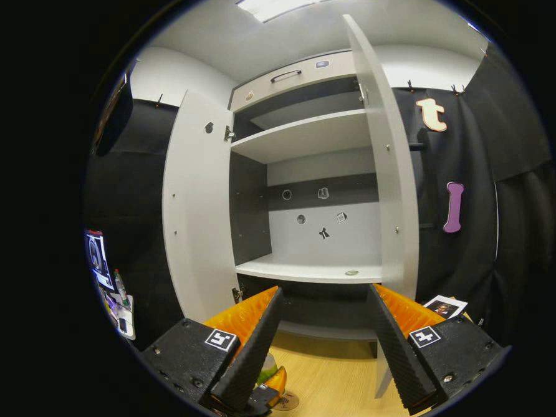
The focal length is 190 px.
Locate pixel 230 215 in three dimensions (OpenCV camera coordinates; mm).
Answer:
(-164, 26, 629)

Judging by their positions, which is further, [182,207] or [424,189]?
[424,189]

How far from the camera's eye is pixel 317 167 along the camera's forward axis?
2.391ft

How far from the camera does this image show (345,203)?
2.217 feet

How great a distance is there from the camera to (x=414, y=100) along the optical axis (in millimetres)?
629

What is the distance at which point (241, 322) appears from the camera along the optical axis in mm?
94

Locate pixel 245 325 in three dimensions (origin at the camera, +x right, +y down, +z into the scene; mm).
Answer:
(-25, 78, 91)

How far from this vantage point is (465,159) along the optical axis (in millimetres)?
531

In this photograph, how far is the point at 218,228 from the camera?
0.575m

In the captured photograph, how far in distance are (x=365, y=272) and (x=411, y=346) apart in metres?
0.421

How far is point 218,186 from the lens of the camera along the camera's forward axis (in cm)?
58.2

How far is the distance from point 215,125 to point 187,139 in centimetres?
13.0

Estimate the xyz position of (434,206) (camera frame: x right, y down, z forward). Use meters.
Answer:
(0.715, -0.032, 0.649)

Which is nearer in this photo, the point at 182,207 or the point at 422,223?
the point at 182,207

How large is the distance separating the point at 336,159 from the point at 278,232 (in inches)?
16.77

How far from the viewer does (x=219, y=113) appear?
1.777 feet

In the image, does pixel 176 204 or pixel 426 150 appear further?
pixel 426 150

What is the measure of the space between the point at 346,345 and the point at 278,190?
2.471 ft

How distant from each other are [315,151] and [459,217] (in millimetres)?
776

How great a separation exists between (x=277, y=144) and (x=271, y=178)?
0.824 ft

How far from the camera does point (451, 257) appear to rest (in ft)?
1.947
